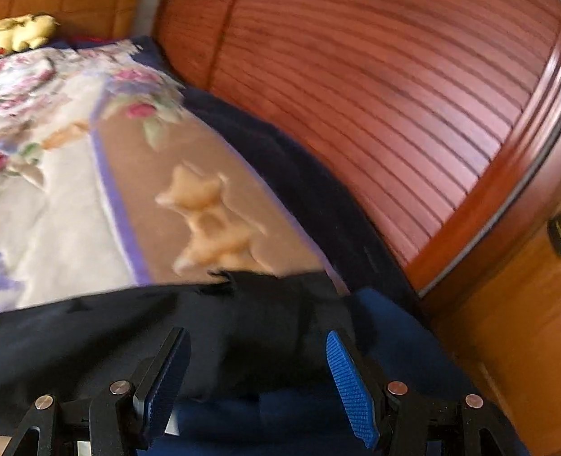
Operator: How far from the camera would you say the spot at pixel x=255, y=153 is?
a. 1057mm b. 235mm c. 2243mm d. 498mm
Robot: b.
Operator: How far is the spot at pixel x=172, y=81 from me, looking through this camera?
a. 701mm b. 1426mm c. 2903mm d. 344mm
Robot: d.
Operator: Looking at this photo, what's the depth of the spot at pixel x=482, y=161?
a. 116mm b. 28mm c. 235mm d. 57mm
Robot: c.
